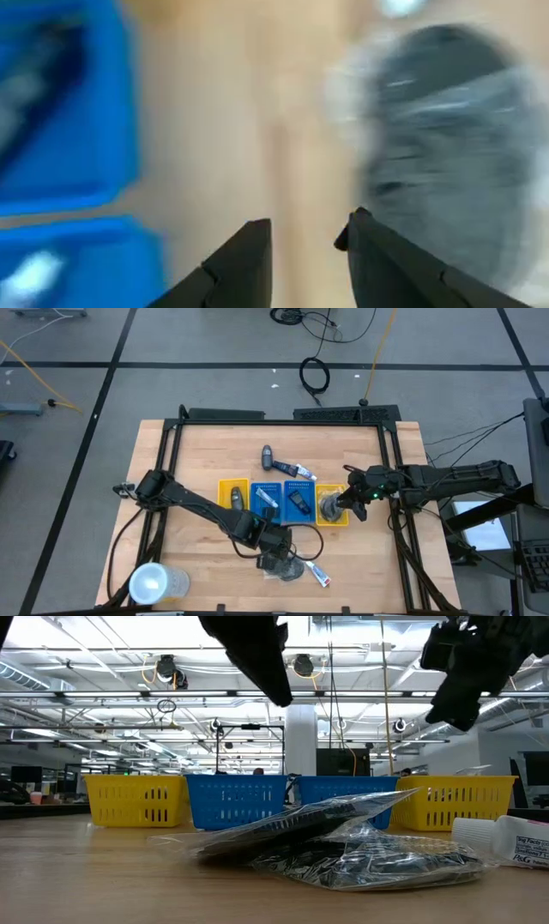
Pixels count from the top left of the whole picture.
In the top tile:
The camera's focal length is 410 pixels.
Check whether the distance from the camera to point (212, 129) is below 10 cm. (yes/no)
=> no
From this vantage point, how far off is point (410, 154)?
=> around 20.7 cm
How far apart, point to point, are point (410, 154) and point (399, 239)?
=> around 12.7 cm
